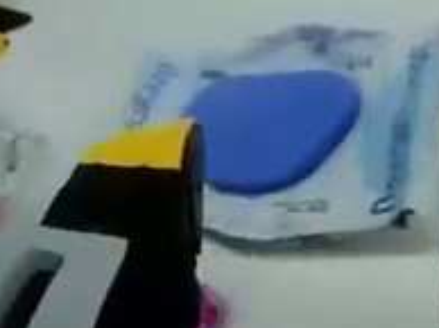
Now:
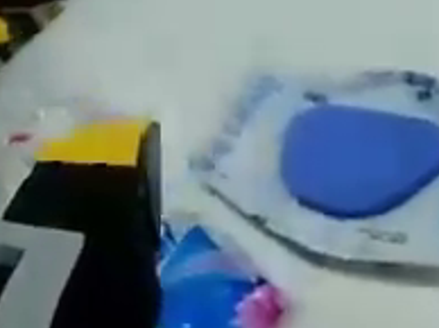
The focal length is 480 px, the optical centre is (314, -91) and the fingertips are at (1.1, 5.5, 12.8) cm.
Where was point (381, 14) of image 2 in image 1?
out of view
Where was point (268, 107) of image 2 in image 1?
[167, 94]
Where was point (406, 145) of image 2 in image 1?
[312, 104]
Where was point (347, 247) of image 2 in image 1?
[265, 226]
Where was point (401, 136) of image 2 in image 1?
[306, 95]
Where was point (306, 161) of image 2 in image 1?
[211, 142]
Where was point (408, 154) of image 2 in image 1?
[316, 113]
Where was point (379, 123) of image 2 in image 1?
[281, 86]
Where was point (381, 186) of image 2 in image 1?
[292, 153]
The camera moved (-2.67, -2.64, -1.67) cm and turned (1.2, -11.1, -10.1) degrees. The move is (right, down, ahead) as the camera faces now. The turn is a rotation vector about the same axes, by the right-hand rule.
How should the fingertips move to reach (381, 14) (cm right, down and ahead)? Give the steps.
Same point in image 1: out of view, so can't triangulate
Depth by eye ≈ 38.0 cm
Right of the camera ≈ 5.4 cm
Down from the camera ≈ 8.5 cm
Offset = (right, down, depth) - fingertips = (5.4, 8.5, 38.0) - (1.1, 5.5, 12.8) = (4.3, 3.0, 25.2) cm
Between the fingers? no
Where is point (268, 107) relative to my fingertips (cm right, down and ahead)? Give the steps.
Same point in image 1: (167, 94)
Lens distortion: too large to triangulate
Depth by eye ≈ 31.4 cm
Right of the camera ≈ -3.3 cm
Down from the camera ≈ 13.9 cm
Offset = (right, down, depth) - fingertips = (-3.3, 13.9, 31.4) - (1.1, 5.5, 12.8) = (-4.4, 8.4, 18.6) cm
Between the fingers? no
